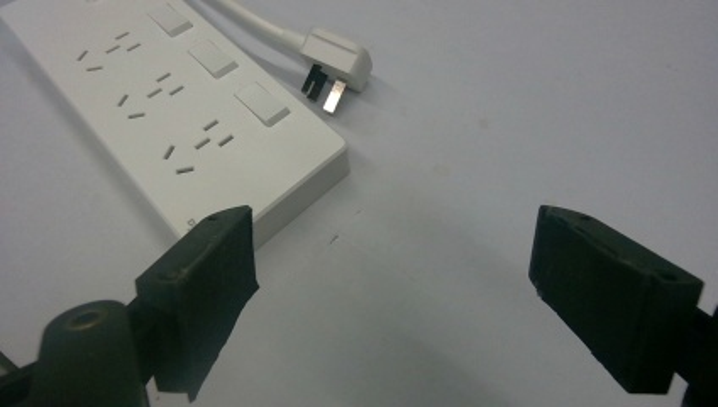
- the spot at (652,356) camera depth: 0.07 m
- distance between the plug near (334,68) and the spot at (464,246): 0.11 m
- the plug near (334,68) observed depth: 0.19 m
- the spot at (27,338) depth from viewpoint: 0.16 m
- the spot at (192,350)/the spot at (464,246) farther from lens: the spot at (464,246)
